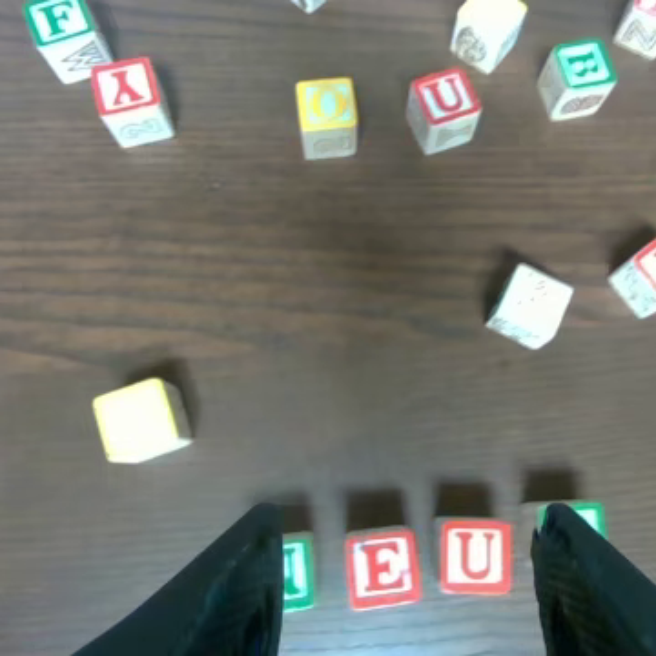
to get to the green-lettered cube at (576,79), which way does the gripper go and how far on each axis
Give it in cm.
right 9.6 cm, up 5.2 cm, forward 28.6 cm
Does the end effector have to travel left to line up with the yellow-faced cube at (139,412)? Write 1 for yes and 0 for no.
1
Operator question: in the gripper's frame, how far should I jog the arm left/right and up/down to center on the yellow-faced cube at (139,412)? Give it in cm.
left 11.8 cm, down 7.7 cm
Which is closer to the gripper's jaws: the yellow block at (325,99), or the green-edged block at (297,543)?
the green-edged block
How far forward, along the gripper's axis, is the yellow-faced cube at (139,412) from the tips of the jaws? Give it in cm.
14.9 cm
